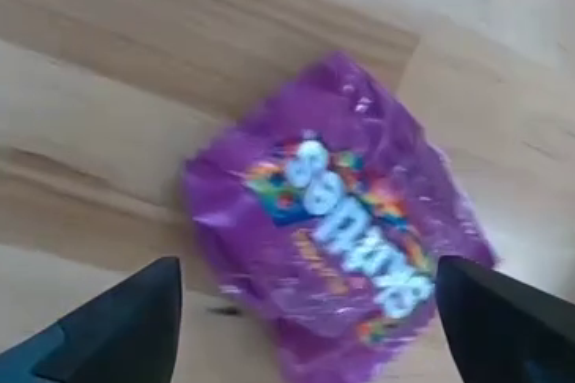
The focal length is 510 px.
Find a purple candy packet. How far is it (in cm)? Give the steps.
Pixel: (330, 205)
Edge pixels: (244, 302), (439, 153)
Size in the image = sqrt((439 - 244)^2 + (302 - 153)^2) = 245 px
True size: about 6.7 cm
Depth = focal length * true size / size in the image = 510 * 6.7 / 245 = 13.9 cm
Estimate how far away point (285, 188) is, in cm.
12.7
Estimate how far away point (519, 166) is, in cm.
15.1
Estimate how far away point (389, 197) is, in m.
0.135
